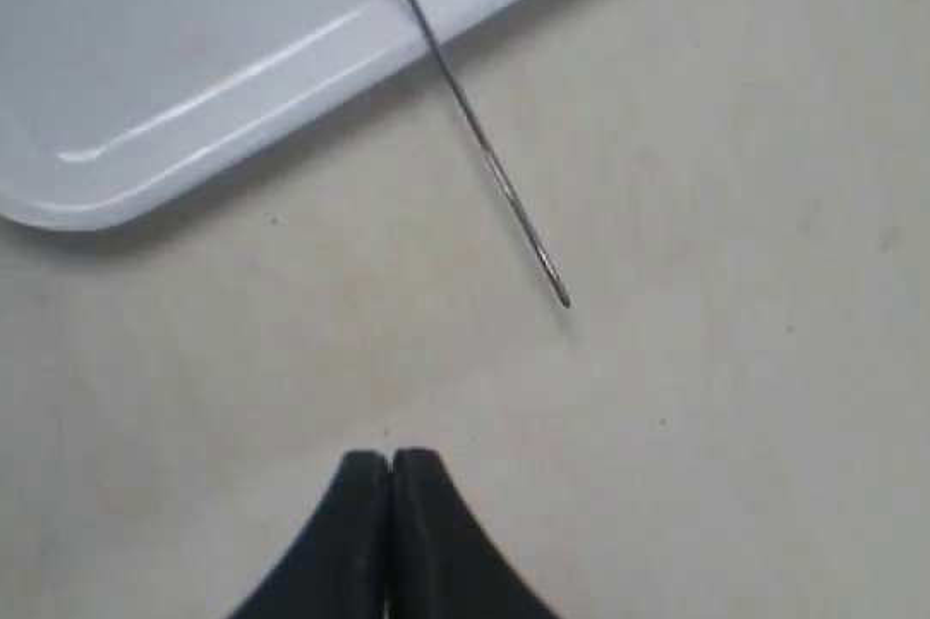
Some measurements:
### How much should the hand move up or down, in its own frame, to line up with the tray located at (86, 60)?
2.0 inches up

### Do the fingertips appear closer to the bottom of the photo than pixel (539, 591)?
no

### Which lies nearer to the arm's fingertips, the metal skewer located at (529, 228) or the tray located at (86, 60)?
metal skewer

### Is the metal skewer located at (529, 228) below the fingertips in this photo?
no

